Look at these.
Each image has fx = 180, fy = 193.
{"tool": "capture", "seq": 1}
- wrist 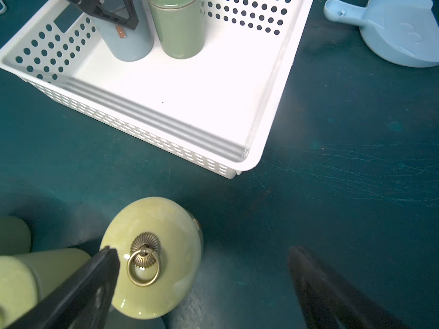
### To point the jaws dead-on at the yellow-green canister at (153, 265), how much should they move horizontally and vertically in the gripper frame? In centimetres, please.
3.6 centimeters left, 4.1 centimeters down

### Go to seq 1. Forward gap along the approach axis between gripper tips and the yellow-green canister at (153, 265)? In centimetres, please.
2.7 centimeters

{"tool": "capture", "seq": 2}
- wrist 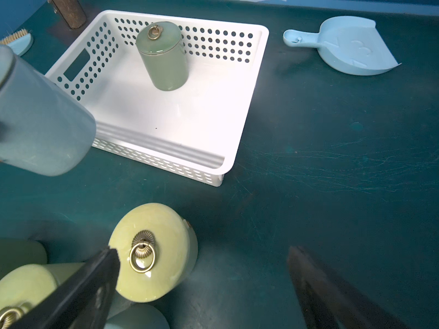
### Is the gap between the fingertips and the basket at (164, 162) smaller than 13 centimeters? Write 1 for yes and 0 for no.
0

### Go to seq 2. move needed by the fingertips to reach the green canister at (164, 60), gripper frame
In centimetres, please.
6.3 centimeters left, 8.6 centimeters up, 29.0 centimeters forward

